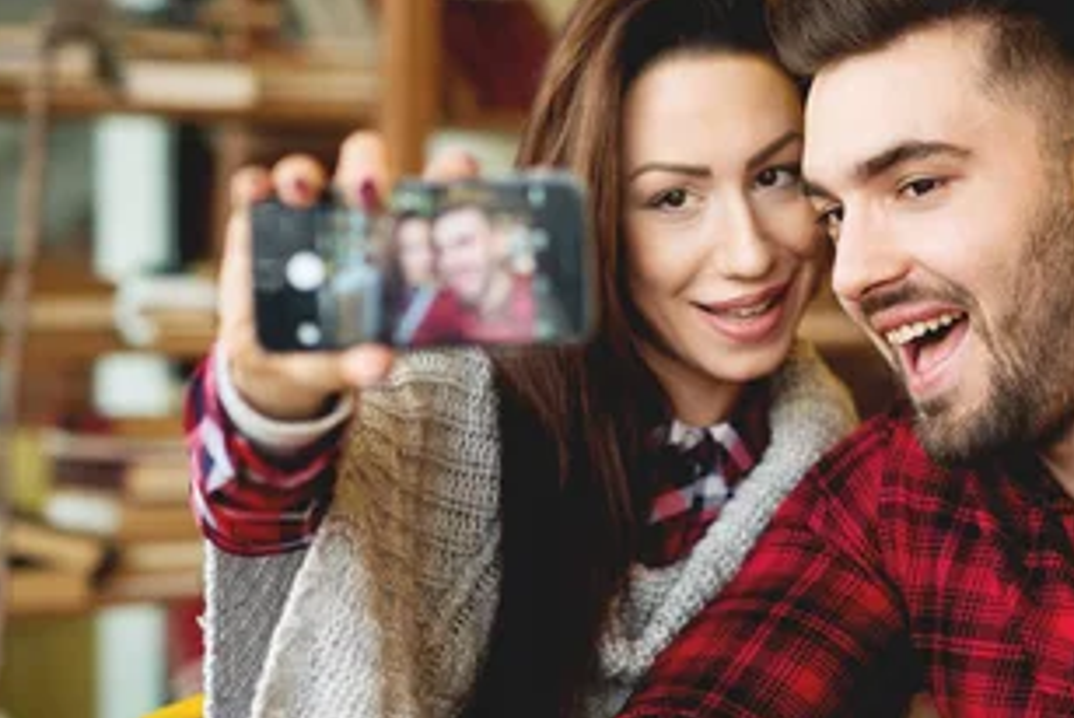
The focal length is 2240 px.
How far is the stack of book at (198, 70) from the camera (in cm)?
363.5
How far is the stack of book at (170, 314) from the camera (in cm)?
366.8
